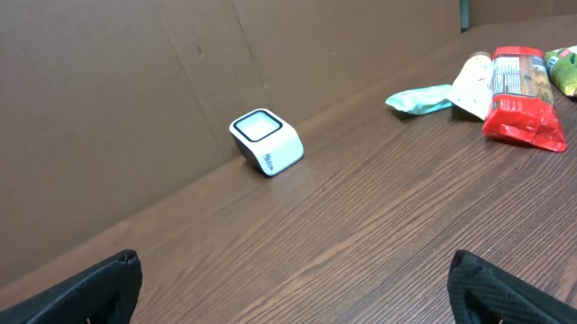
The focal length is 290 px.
> State the lateral offset of the red-ended packet at column 521, row 120 with respect to the gripper tips.
(A) 0.290 m to the right
(B) 0.290 m to the left
(A)
> Tell me how much farther the gripper must advance to line up with the red-ended packet at column 521, row 120.
(A) 0.279 m
(B) 0.160 m
(C) 0.092 m
(A)
